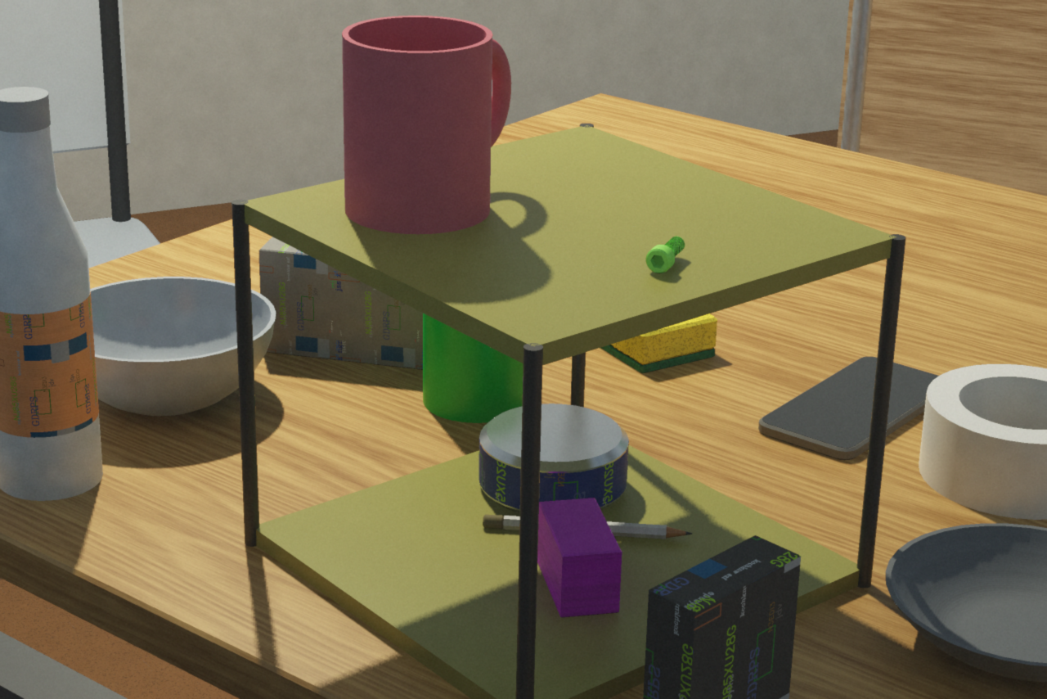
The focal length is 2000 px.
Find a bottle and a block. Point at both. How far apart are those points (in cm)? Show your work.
Bottle: at (42, 318), depth ≈ 110.4 cm
Block: at (579, 557), depth ≈ 100.6 cm
Offset in the image plane ≈ 31.7 cm
Depth offset = 110.4 - 100.6 = 9.8 cm
Straight-line distance = sqrt(offset in the image plane^2 + depth offset^2) = sqrt(31.7^2 + 9.8^2) = 33.2 cm
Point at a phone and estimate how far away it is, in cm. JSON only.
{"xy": [847, 409], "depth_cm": 126.4}
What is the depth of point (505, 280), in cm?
93.3
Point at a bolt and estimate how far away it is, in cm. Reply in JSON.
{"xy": [664, 254], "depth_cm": 94.0}
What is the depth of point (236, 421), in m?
1.25
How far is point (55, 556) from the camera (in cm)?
108.6
